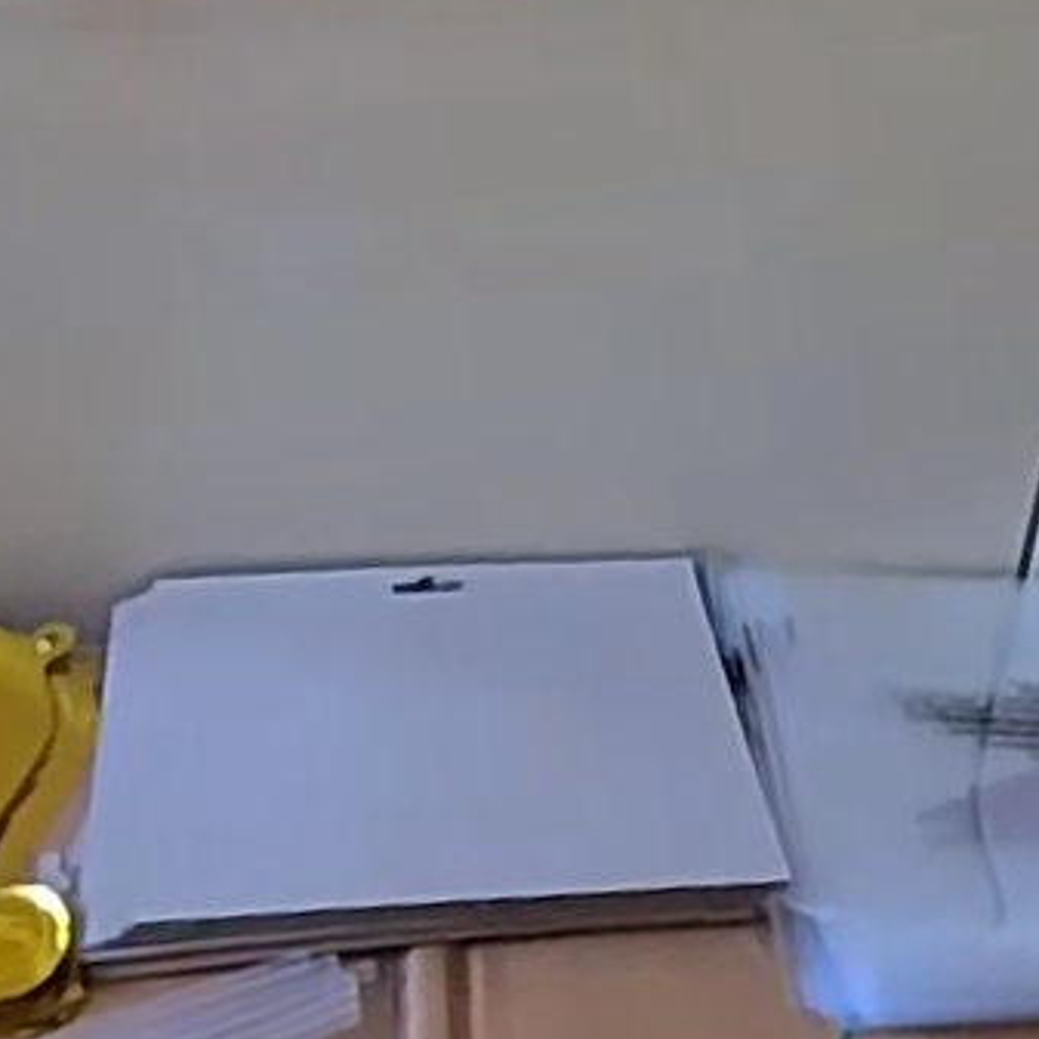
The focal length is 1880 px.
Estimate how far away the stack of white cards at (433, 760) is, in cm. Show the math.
Endpoints: (76, 845), (767, 796)
Physical size: about 22.5 cm
Size in the image = sqrt((767 - 76)^2 + (845 - 796)^2) = 693 px
Distance = focal length * physical size / size in the image = 1880 * 22.5 / 693 = 61.0 cm
